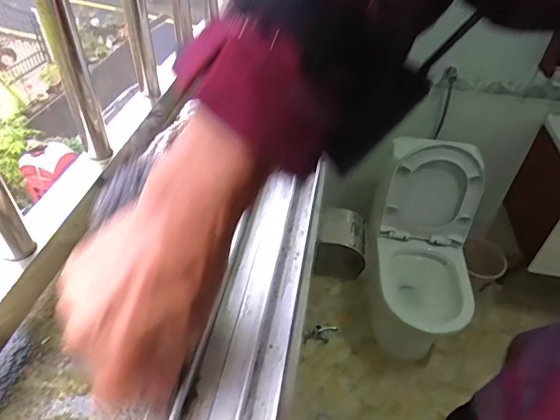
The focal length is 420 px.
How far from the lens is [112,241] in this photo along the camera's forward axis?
21.0cm

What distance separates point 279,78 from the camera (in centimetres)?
17.7

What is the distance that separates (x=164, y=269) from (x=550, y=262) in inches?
74.56

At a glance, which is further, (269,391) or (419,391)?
(419,391)

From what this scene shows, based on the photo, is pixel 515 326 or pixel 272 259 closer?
pixel 272 259

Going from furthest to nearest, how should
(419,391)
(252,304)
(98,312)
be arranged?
(419,391) → (252,304) → (98,312)

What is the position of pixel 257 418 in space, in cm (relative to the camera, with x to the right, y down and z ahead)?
(-1.2, 11.5, 23.0)

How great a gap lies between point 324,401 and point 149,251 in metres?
1.649

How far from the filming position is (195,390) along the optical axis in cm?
24.5

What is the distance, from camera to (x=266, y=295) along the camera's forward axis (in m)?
0.292

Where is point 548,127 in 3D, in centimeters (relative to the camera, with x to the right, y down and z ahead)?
(121.9, -37.3, 190.4)

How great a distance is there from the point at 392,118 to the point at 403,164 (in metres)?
1.505

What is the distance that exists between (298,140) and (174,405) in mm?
159

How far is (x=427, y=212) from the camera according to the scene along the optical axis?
1.851m

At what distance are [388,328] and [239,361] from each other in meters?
2.080

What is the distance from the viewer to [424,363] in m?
1.940

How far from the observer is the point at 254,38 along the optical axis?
174 mm

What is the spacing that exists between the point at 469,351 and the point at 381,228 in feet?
2.345

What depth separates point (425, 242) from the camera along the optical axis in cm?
180.0

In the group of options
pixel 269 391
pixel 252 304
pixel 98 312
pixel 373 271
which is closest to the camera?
pixel 98 312

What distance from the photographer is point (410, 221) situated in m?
1.786

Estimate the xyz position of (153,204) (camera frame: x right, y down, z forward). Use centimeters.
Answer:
(-6.1, -0.2, 20.1)
